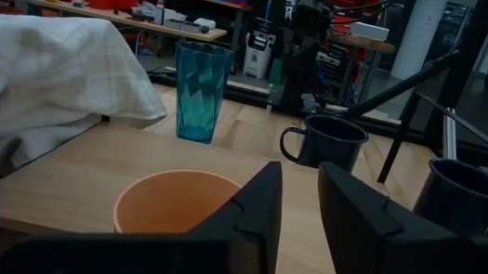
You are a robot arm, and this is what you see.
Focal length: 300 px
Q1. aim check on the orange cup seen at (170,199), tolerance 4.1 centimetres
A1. Nope

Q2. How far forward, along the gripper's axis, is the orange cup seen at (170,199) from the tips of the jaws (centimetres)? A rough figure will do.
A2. 8 centimetres

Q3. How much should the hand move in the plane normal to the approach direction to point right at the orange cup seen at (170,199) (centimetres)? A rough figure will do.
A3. Left 8 centimetres, down 6 centimetres

